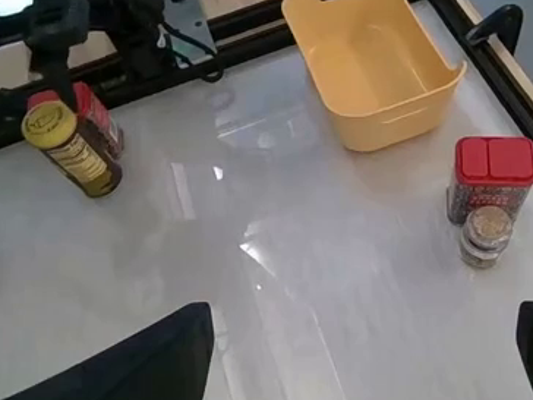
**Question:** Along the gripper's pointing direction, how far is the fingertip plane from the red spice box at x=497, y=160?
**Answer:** approximately 305 millimeters

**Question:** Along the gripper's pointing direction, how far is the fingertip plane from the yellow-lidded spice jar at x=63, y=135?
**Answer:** approximately 364 millimeters

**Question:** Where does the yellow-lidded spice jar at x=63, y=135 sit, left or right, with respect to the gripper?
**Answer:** left

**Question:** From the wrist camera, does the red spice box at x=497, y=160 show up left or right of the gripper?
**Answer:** right

